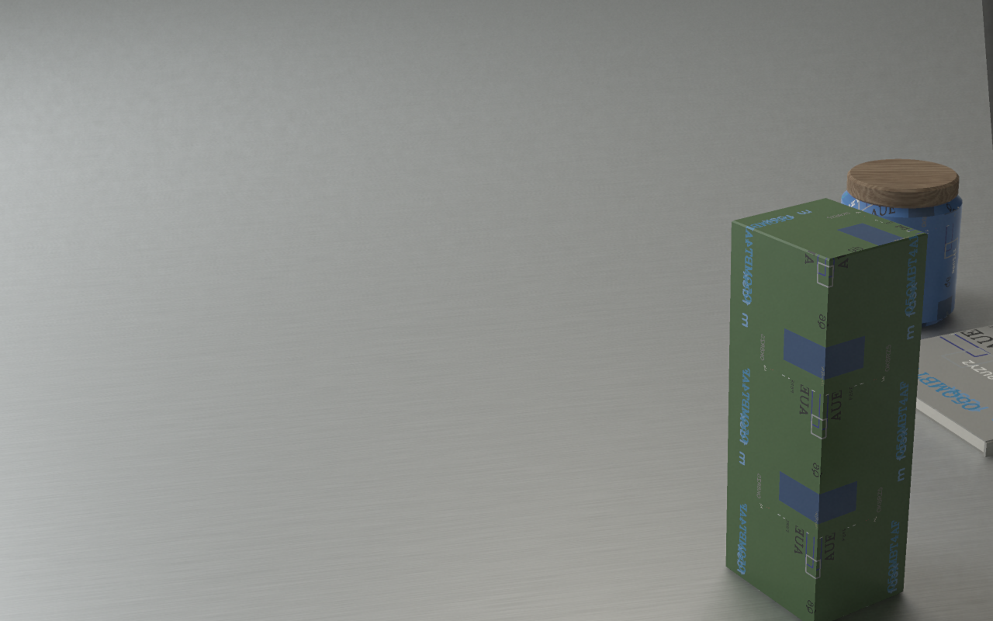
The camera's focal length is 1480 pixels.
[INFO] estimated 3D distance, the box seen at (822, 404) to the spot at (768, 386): 1.6 in
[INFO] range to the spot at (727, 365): 41.4 in
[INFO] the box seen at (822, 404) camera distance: 27.6 in
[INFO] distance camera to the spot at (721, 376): 40.7 in
